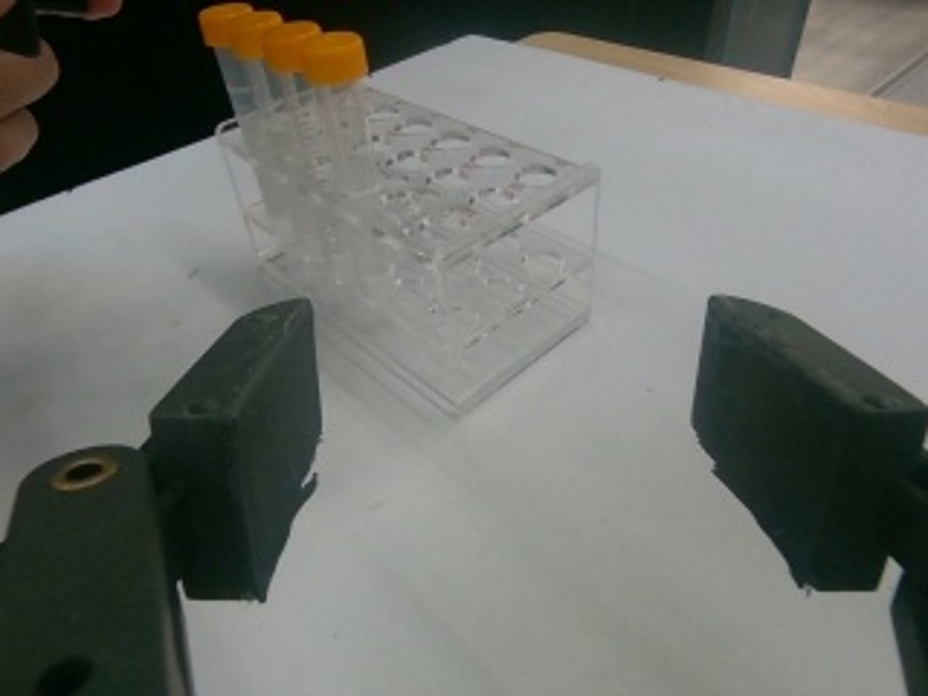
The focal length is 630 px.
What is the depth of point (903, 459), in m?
0.072
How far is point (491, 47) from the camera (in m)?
0.556
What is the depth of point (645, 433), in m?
0.230
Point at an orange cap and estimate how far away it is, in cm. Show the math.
Pixel: (334, 65)
Endpoints: (303, 59), (363, 59)
Size in the image = 363 - 303 = 60 px
Physical size: about 2.0 cm
Distance = focal length * physical size / size in the image = 630 * 2.0 / 60 = 21.0 cm
